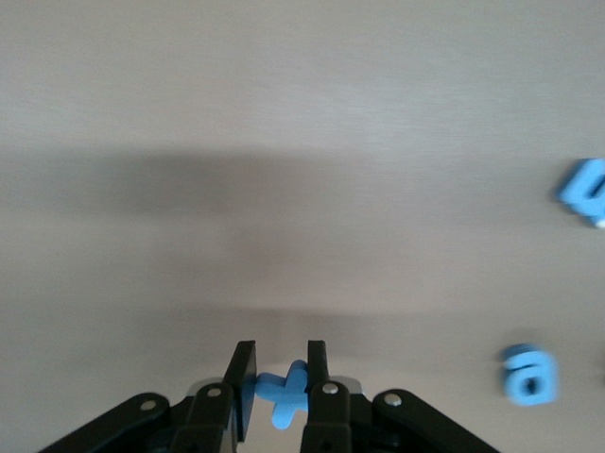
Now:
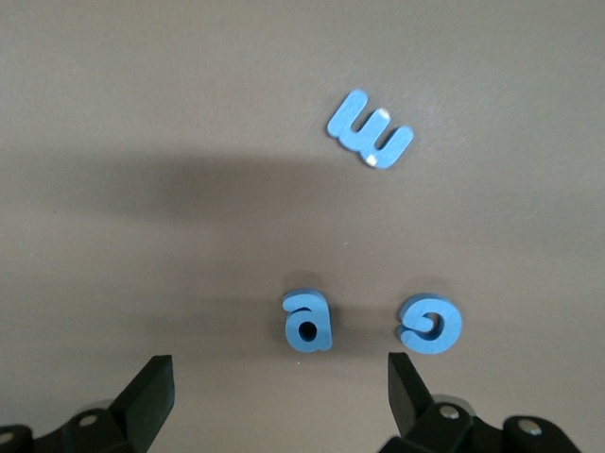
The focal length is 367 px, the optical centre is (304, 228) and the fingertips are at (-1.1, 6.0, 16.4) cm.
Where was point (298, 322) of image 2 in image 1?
[523, 378]
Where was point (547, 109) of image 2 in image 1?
out of view
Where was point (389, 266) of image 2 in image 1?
out of view
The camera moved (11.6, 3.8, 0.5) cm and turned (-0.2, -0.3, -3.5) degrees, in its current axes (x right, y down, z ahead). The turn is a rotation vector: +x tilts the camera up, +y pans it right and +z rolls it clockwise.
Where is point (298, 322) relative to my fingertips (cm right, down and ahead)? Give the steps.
Match in image 1: (523, 378)
Lens distortion: small
Without the rotation = (523, 378) rotated by (0.2, 0.3, 3.5) degrees = (516, 390)
Shift in x = 516 - 298 = 218 px
Pixels from centre = 516 - 304 = 212 px
Depth = (focal length * move right - pixels from centre * move ahead) / shift = (367 * 11.6 - 212 * 0.5) / 218 = (4257.2 - 106) / 218 = 4151.2 / 218 = 19.0 cm
Right of the camera = (x - centre x) * depth / focal length = (298 - 304) * 19.0 / 367 = -0.3 cm
Down from the camera = (y - centre y) * depth / focal length = (322 - 228) * 19.0 / 367 = 4.9 cm
From the fingertips = (right, down, depth) - fingertips = (-0.3, 4.9, 19.0) - (-1.1, 6.0, 16.4) = (0.8, -1.1, 2.6) cm
Between the fingers? no
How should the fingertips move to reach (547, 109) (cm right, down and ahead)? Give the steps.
Match in image 1: out of view, so can't triangulate
Depth by eye: about 17.4 cm
Right of the camera: about 11.7 cm
Down from the camera: about -5.7 cm
From the fingertips = (right, down, depth) - fingertips = (11.7, -5.7, 17.4) - (-1.1, 6.0, 16.4) = (12.8, -11.7, 1.0) cm
Between the fingers? no
